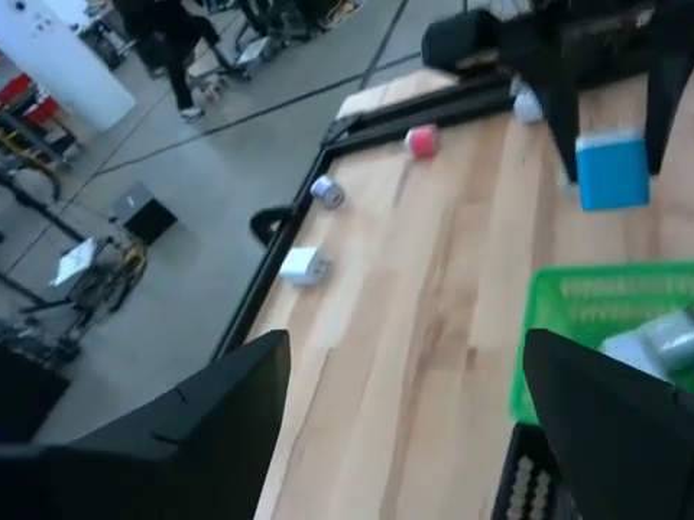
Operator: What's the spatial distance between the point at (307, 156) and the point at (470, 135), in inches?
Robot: 92in
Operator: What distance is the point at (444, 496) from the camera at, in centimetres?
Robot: 32cm
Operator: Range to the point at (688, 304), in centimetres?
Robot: 29cm
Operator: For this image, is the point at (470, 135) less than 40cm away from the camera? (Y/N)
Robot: N
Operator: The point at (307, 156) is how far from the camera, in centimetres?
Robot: 283cm
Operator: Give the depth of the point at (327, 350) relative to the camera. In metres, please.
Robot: 0.47m
